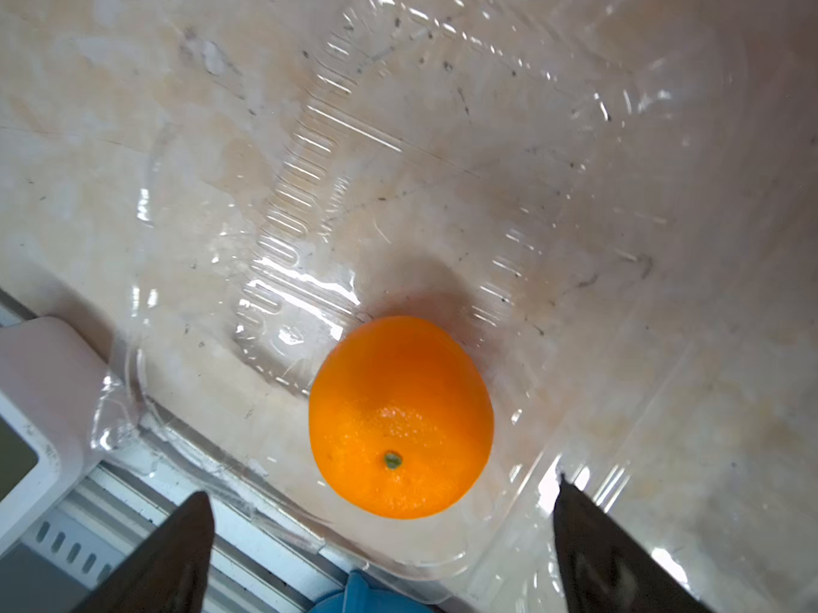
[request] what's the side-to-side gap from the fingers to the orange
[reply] 0.7 centimeters to the right
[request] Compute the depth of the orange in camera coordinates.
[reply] about 14.7 centimeters
